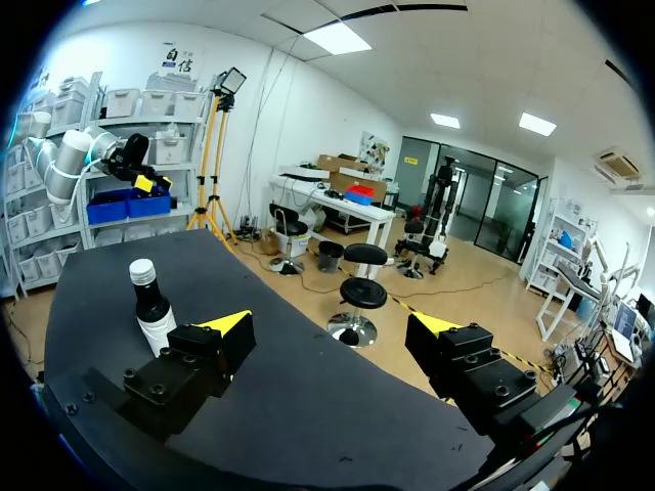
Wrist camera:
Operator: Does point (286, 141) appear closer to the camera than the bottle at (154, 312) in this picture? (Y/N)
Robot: N
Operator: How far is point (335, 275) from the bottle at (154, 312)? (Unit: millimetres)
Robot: I get 2002 mm.
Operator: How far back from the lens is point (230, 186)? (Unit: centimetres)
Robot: It's about 233.7 cm away.
